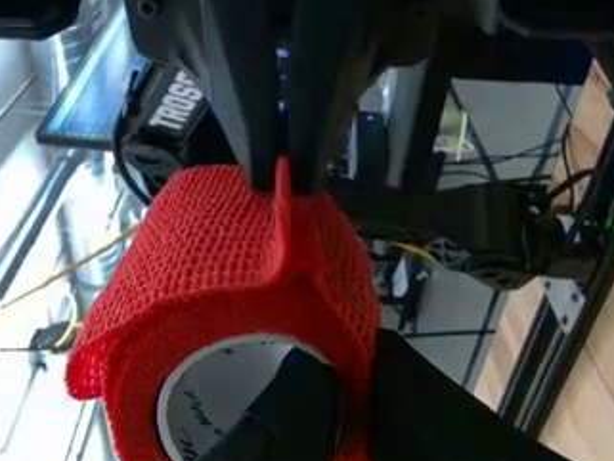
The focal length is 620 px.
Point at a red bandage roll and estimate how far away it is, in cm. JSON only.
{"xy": [245, 266], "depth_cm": 9.0}
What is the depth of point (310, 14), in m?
0.10
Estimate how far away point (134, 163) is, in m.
0.39
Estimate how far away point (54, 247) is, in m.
4.46
